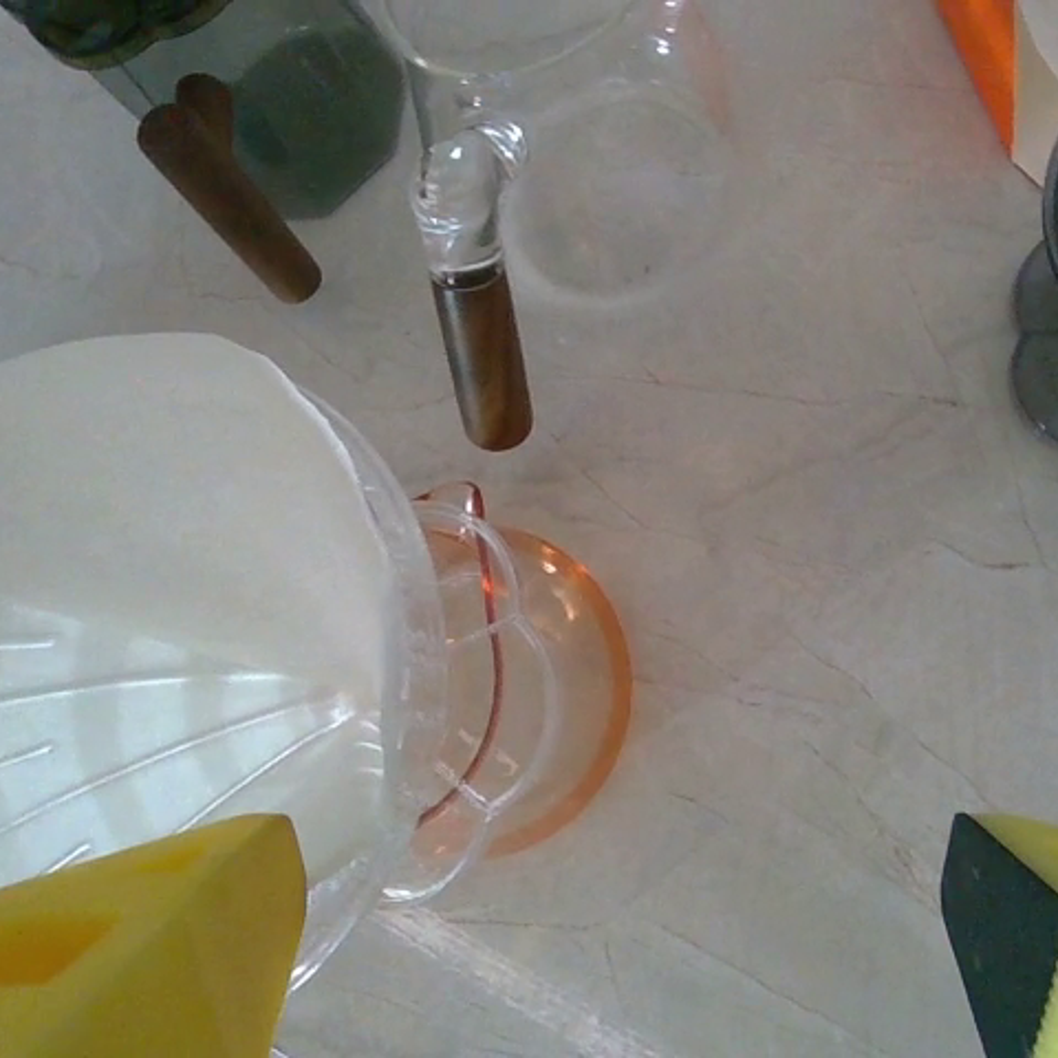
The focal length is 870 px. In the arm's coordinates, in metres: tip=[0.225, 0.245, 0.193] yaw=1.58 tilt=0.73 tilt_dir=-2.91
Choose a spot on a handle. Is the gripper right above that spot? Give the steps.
Handle: at (468, 170)
Spot straight below the gripper: (741, 788)
Gap right in the image ≈ -0.051 m
Gap up in the image ≈ 0.146 m
Image right, in the arm's axes = (cos(yaw), sin(yaw)) = (cos(1.58), sin(1.58)) = (-0.009, 1.000)
Image up, in the arm's axes = (-sin(yaw), cos(yaw)) = (-1.000, -0.009)
Move = gap right × image right + gap up × image up = -0.051 × (-0.009, 1.000) + 0.146 × (-1.000, -0.009) = (-0.146, -0.052) m
Goal = tip + move = (0.225, 0.245) + (-0.146, -0.052) = (0.079, 0.193) m
Length of the move = √((-0.146)² + (-0.052)²) = 0.155 m
Lined up (within 0.02 m)? 0.155 ≥ 0.02, so no
